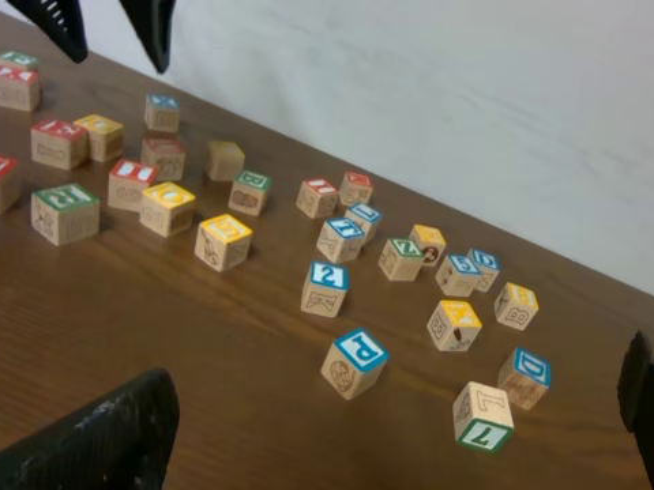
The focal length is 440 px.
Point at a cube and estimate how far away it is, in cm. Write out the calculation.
Location: (357, 358)
Edges: (332, 384), (375, 341)
Span in pixels = √((375 - 332)² + (384 - 341)²) = 61 px
Real span ≈ 4.1 cm
Depth = focal length × real span / span in pixels = 440 × 4.1 / 61 = 29.6 cm
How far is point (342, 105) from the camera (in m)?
0.590
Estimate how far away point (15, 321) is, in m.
0.255
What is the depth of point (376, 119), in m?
0.591
